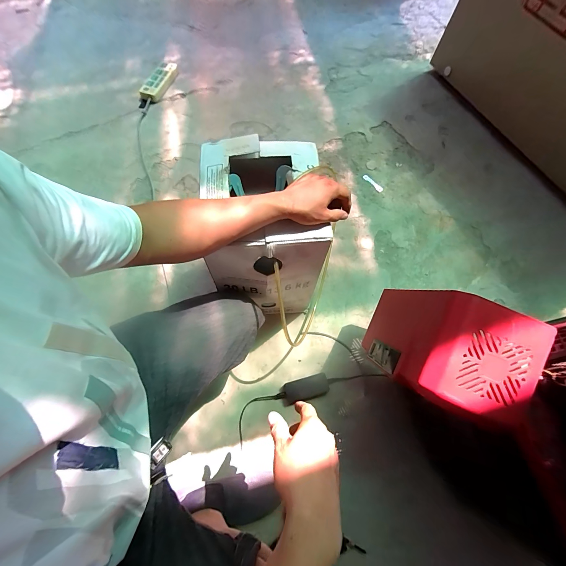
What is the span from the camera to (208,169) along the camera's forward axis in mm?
539

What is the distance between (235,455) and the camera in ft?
2.392

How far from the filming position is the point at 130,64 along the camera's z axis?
1.251 metres

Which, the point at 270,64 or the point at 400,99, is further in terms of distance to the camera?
the point at 270,64

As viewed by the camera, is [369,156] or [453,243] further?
[369,156]

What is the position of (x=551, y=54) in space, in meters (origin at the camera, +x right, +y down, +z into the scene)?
(0.904, -0.770, 0.936)

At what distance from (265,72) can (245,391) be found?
138.7 cm

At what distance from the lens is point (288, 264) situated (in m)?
0.545

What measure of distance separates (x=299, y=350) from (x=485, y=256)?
29.02 inches

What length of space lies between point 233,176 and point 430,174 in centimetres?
89.7

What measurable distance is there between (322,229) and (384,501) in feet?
2.311

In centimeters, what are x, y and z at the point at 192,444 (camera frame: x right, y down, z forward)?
(-23.8, 42.6, 73.4)

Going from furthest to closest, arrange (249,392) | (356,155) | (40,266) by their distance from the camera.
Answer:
(356,155) → (249,392) → (40,266)

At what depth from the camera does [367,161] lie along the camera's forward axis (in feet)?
3.589

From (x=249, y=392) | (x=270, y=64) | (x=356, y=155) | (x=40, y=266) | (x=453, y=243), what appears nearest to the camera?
(x=40, y=266)

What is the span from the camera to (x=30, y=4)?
129.1 cm

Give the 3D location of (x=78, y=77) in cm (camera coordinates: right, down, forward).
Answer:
(-92.2, -92.7, 125.5)

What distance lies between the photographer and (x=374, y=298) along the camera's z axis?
2.921 ft

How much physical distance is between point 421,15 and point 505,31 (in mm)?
724

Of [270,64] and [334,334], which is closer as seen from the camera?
[334,334]

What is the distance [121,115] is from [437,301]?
134.6 cm

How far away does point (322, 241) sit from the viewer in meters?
0.498

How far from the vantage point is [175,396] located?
1.649ft
